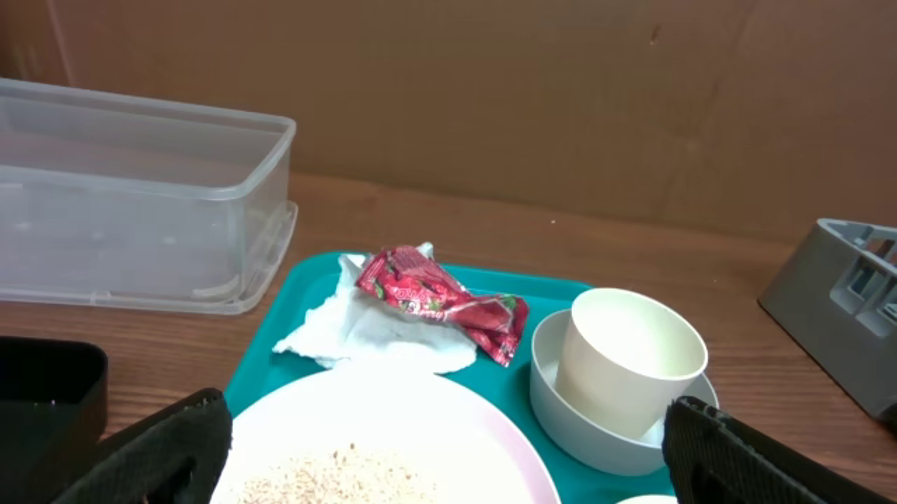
Input: Would the tool's pointing direction hit within 40 millimeters of the red wrapper at pixel (402, 279)? (yes/no)
Output: no
Input: The white napkin at pixel (356, 329) on the left side of the tool? (yes/no)
Output: yes
Input: How far do the arm's fingertips sit from the plate at pixel (409, 413) (mm)?
Output: Looks like 201 millimeters.
Input: How far ahead along the tool axis is the white napkin at pixel (356, 329) from the TCP (mm)?
Output: 204 millimeters from the fingertips.
Input: Please tell me the depth of the red wrapper at pixel (402, 279) as seen from the camera. (Unit: mm)
Output: 331 millimeters.
